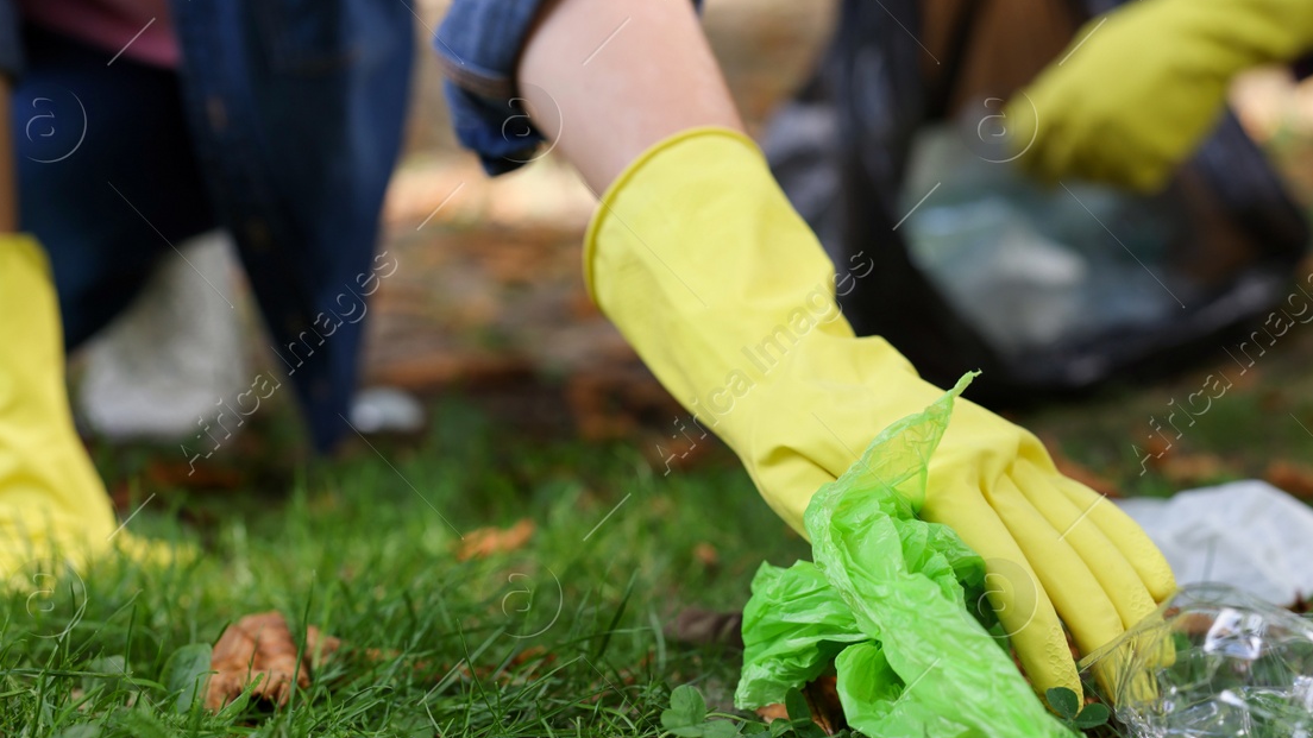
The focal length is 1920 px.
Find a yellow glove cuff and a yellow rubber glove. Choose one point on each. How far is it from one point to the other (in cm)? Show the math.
Yellow glove cuff: pixel (629, 183), depth: about 74.6 cm
Yellow rubber glove: pixel (842, 391), depth: about 71.8 cm
Offset across the image: about 11.5 cm
Depth offset = 74.6 - 71.8 = 2.8 cm
Distance = sqrt(offset across the image^2 + depth offset^2) = sqrt(11.5^2 + 2.8^2) = 11.8 cm
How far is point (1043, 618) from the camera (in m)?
0.672
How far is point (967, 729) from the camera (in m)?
0.633
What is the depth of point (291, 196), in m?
1.060
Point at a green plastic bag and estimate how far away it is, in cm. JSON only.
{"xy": [903, 626], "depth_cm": 64.3}
